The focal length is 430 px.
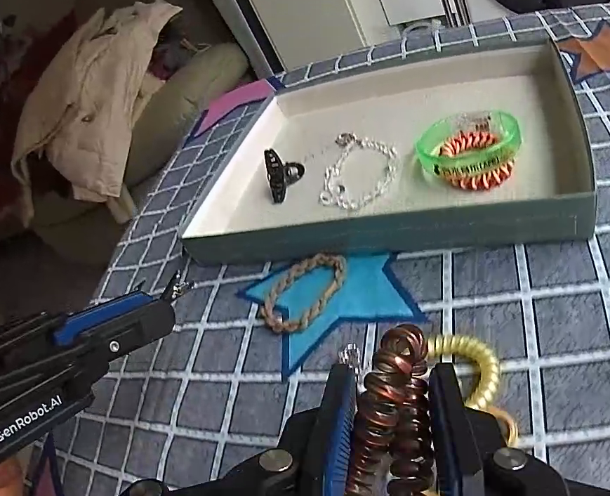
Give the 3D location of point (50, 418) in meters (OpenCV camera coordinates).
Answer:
(-0.102, 0.062, 0.137)

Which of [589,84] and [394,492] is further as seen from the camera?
[589,84]

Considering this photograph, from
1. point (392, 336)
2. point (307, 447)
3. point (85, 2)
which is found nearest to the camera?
point (307, 447)

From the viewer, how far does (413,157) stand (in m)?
0.316

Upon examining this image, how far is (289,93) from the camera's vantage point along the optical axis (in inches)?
17.42

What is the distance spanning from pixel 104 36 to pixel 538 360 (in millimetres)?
1424

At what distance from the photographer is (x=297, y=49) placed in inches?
45.07

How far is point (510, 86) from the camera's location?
0.330m

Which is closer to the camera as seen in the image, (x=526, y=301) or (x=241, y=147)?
(x=526, y=301)

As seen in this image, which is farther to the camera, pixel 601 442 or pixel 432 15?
pixel 432 15

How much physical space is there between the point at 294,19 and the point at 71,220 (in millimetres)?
919

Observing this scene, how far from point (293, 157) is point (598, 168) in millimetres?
261

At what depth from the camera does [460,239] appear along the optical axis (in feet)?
0.777

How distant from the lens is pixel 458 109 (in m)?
0.336

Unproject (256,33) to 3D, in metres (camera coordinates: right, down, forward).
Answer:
(-0.163, -0.616, 1.142)

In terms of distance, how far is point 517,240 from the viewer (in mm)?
222

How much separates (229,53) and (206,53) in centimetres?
6.9

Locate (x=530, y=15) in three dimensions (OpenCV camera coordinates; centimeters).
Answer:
(25.4, -28.6, 41.2)

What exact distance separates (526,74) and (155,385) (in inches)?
15.75

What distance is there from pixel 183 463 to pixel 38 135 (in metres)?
1.219

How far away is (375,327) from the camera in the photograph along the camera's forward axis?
23.5cm

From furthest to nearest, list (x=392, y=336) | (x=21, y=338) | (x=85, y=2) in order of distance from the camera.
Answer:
(x=85, y=2) → (x=21, y=338) → (x=392, y=336)

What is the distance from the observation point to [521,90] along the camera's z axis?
320 mm
